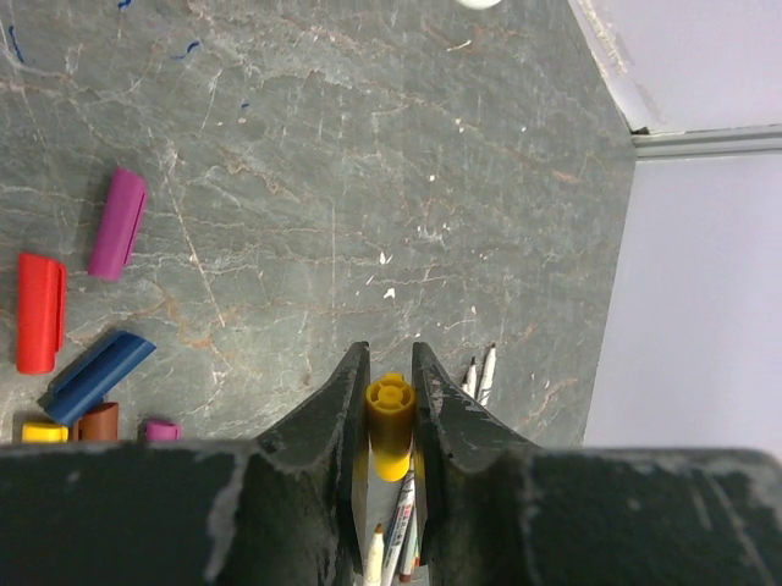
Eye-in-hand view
Is the blue cap @ [113, 359] small enough across to fit a 4cm opening? Answer yes or no. yes
Can you estimate how far the blue cap @ [113, 359] is from the yellow cap @ [389, 396]? Use centimetres. Answer in a sentence. The yellow cap @ [389, 396] and the blue cap @ [113, 359] are 12.5cm apart.
Give the depth of the blue cap @ [113, 359] relative to the camera. Use centimetres. Answer in a sentence. Relative to the camera, the blue cap @ [113, 359] sits at a depth of 18.3cm.
